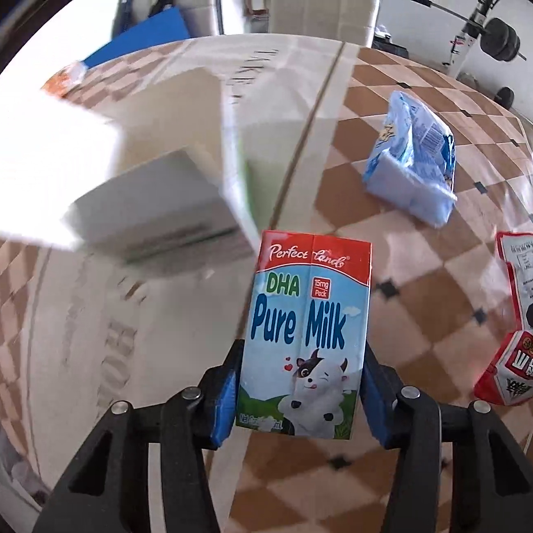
Edge to edge, the Pure Milk carton spans 47 mm.
Out of the blue wrapper at (410, 167) and the Pure Milk carton, closest to the camera is the Pure Milk carton.
A straight line from the blue wrapper at (410, 167) to the Pure Milk carton at (307, 321) would be 141 mm long.
